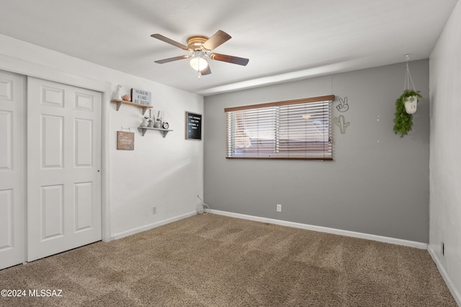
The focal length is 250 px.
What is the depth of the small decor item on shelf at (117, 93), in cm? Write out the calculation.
Edges: (117, 84), (117, 100)
Actual size: about 21.4 cm
Size in the image = 100 - 84 = 16 px
Distance from the camera = focal length * actual size / size in the image = 250 * 21.4 / 16 = 334.4 cm
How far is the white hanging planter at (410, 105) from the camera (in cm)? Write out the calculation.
Edges: (410, 96), (410, 114)
Actual size: about 21.4 cm
Size in the image = 114 - 96 = 18 px
Distance from the camera = focal length * actual size / size in the image = 250 * 21.4 / 18 = 297.2 cm
